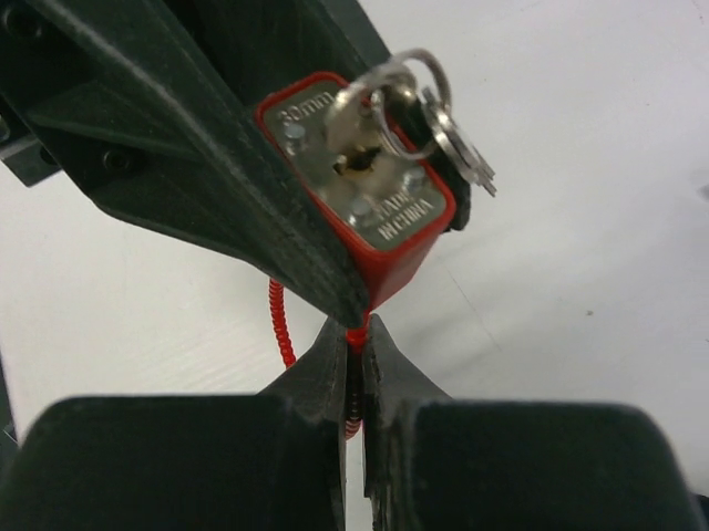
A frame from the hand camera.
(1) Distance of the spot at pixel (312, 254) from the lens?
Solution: 6.4 centimetres
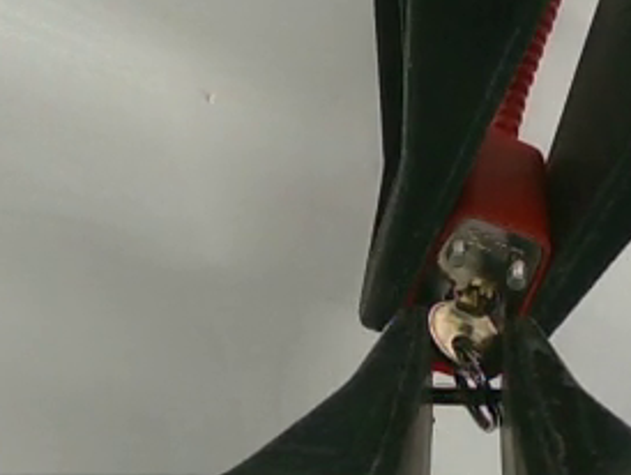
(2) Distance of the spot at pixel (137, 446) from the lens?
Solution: 22.2 centimetres
